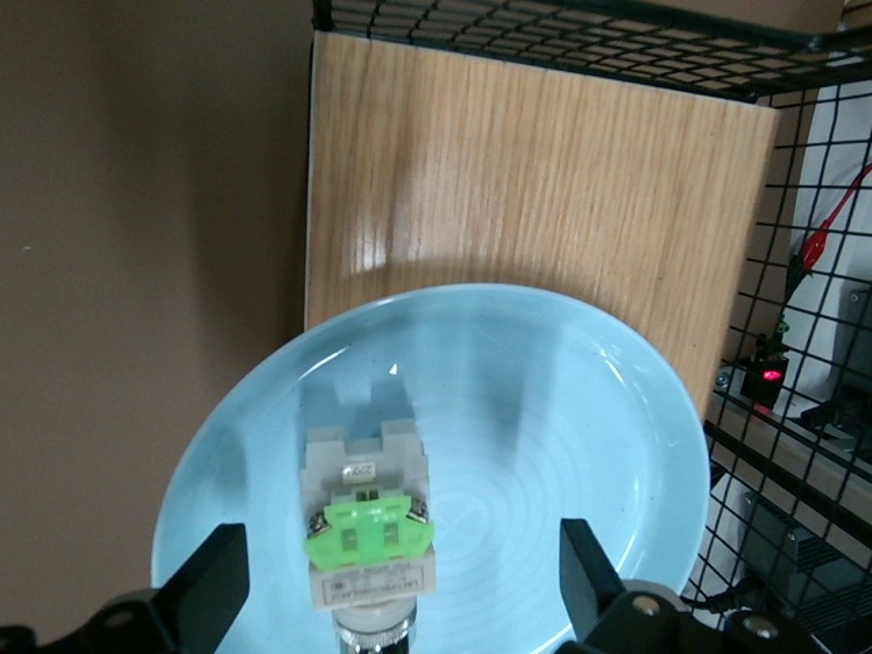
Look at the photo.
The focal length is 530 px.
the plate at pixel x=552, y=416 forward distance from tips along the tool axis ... 2.5 cm
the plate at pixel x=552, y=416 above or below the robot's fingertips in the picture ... Above
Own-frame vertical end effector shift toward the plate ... Up
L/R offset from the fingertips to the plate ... Right 5.0 cm
